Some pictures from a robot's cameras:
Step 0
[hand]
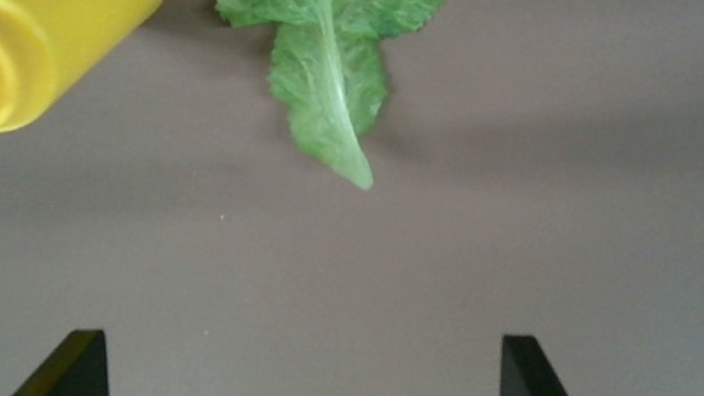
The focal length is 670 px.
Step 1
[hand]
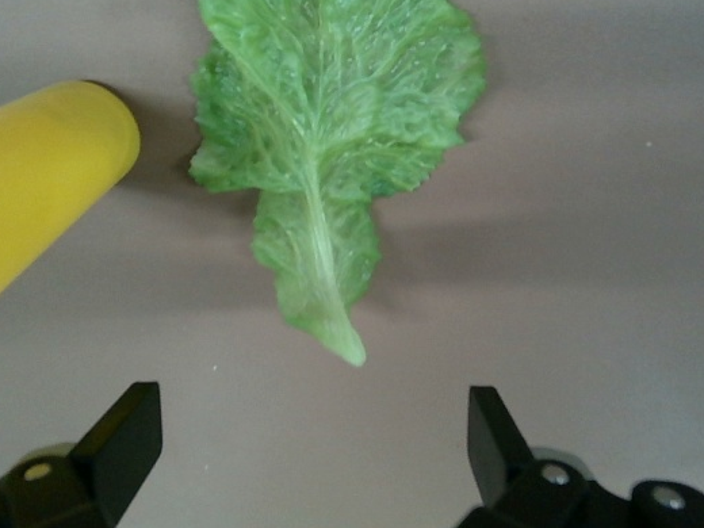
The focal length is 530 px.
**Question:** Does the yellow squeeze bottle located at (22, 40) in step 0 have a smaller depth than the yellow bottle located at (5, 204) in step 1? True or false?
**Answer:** False.

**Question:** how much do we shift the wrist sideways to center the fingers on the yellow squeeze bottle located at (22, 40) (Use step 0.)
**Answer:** Left 8.6 centimeters.

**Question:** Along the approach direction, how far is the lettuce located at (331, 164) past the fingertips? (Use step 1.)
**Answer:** About 6.3 centimeters.

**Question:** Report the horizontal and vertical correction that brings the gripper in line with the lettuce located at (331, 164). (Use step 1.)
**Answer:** Right 0.2 centimeters / up 7.0 centimeters.

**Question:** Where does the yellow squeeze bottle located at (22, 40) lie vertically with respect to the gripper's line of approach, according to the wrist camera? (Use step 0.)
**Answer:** Up 7.4 centimeters.

